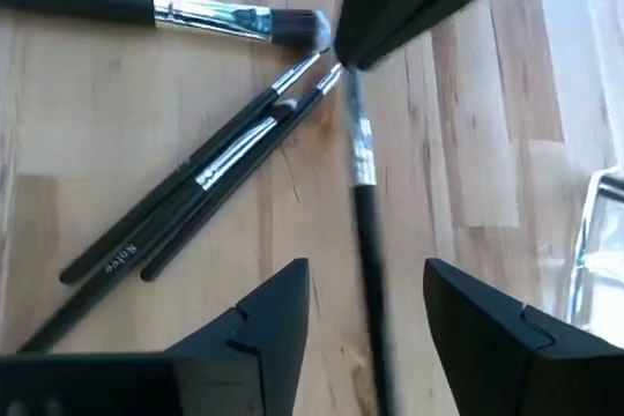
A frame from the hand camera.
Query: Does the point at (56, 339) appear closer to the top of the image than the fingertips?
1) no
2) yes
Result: 1)
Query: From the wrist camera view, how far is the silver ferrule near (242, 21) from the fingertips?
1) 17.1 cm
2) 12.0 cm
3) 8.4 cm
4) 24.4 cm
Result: 2)
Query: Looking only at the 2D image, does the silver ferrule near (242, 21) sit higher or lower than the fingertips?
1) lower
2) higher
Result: 2)
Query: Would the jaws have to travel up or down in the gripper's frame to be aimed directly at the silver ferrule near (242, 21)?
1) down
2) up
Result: 2)
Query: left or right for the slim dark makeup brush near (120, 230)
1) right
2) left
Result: 2)
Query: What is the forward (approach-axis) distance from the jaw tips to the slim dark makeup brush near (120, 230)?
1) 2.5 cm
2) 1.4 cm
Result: 1)
